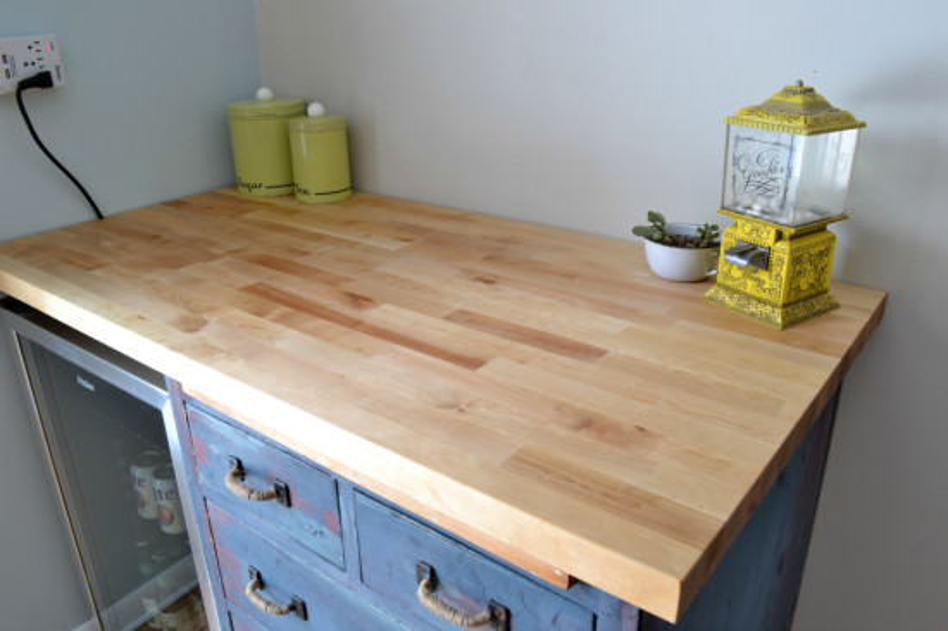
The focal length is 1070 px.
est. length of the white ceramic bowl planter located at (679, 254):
0.11 meters
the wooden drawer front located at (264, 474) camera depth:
1.26 meters
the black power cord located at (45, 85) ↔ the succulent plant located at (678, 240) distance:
0.96 meters
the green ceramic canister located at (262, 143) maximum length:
0.18 meters
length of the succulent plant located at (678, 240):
0.11 meters
